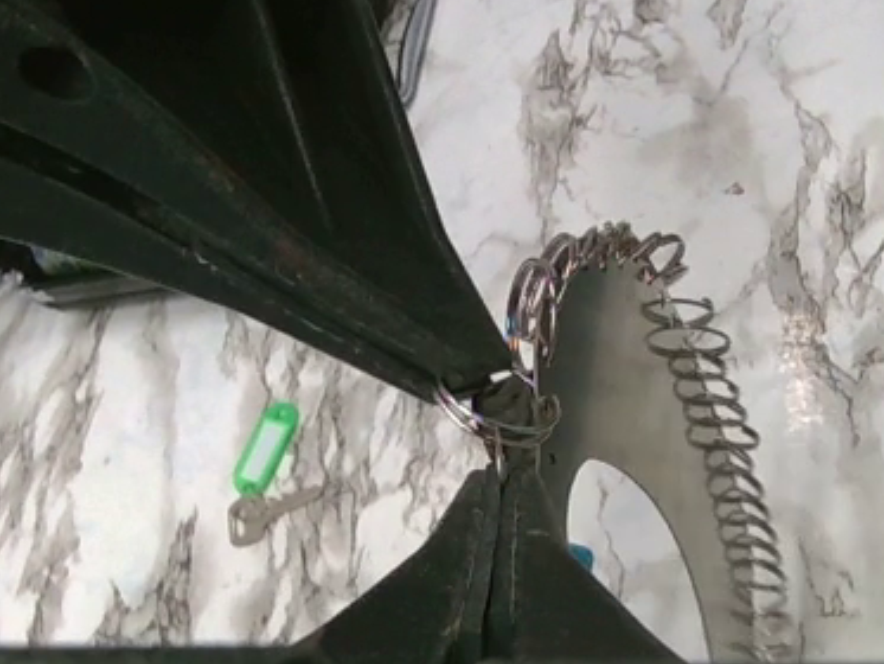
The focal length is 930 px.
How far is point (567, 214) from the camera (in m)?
0.433
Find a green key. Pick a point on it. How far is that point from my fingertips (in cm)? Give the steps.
Where the fingertips would meet: at (506, 498), depth ≈ 14.9 cm
Green key: at (268, 442), depth ≈ 45.3 cm
Forward = object depth - fingertip depth = 45.3 - 14.9 = 30.4 cm
Right of the fingertips ≈ -12.9 cm
Down from the fingertips ≈ 1.1 cm
Total distance = sqrt(forward^2 + right^2 + down^2) = sqrt(30.4^2 + (-12.9)^2 + 1.1^2) = 33.0 cm
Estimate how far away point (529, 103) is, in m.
0.473
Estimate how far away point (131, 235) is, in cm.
14.4
